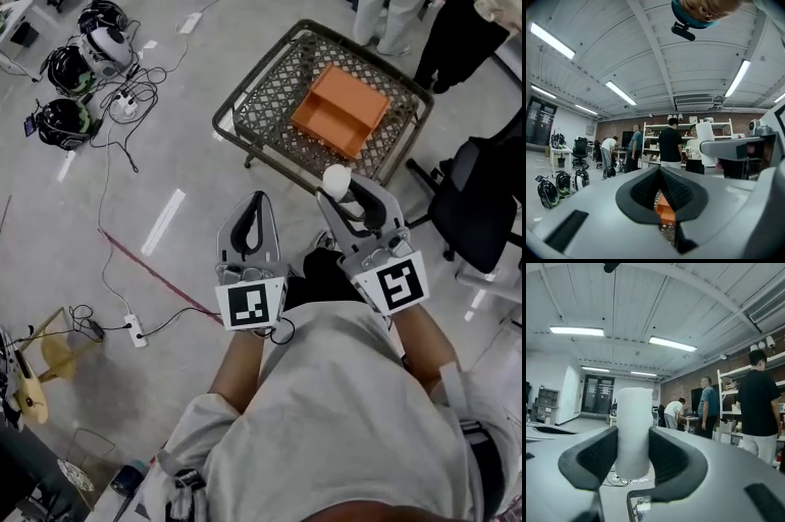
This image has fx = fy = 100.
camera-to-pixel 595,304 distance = 1.20 m
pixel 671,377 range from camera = 5.23 m
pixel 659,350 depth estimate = 2.86 m
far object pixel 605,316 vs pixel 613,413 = pixel 613,413
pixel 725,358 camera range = 2.15 m
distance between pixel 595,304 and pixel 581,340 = 1.20 m
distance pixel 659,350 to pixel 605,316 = 1.76 m
